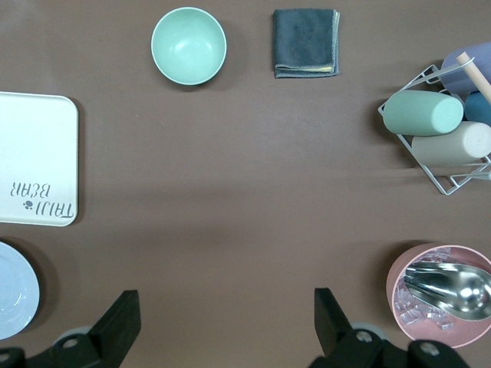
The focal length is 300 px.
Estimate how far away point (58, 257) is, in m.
0.63
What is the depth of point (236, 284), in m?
0.63
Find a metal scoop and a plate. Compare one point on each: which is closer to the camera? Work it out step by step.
Metal scoop: pixel (456, 287), depth ~ 53.9 cm
Plate: pixel (19, 285), depth ~ 62.5 cm
Compare the depths: 53.9 < 62.5
Answer: metal scoop
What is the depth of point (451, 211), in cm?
60.3
